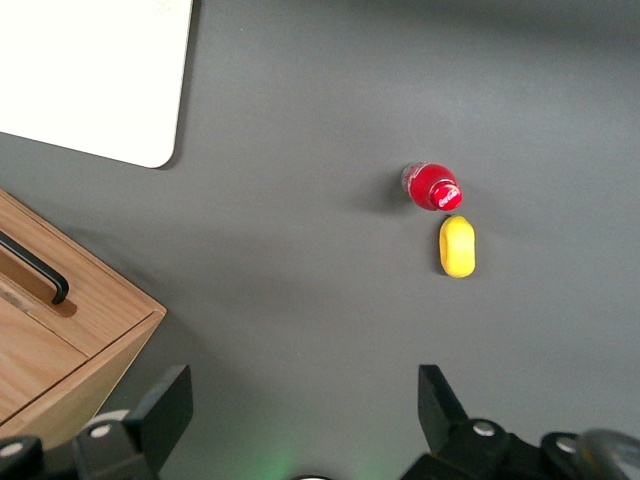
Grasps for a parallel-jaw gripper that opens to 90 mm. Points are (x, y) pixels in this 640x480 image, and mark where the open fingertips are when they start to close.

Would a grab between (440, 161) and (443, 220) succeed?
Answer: Yes

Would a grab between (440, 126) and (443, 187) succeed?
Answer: No

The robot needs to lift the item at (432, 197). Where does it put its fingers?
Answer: [[418, 215], [449, 167]]

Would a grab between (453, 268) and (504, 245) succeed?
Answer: No

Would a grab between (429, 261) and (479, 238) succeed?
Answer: Yes

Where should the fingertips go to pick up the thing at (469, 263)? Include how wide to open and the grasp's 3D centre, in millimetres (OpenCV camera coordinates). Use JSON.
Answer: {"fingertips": [[432, 246], [476, 243]], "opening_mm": 59, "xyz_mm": [179, 6, 530]}

